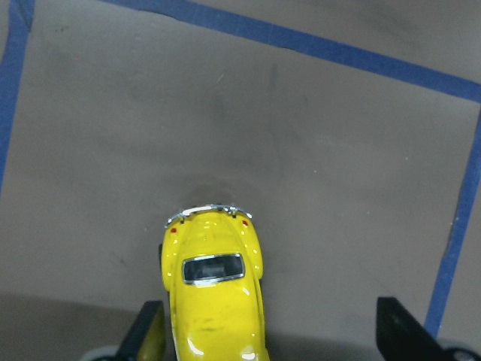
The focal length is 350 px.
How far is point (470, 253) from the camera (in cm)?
19.5
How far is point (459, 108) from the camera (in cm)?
18.6
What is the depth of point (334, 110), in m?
0.179
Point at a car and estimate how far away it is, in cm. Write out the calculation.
Location: (211, 255)
Edges: (165, 287), (259, 281)
Span in the image = sqrt((259 - 165)^2 + (287 - 281)^2) = 94 px
Real span ≈ 4.2 cm
Distance from the camera = focal length * real span / span in the image = 350 * 4.2 / 94 = 15.6 cm
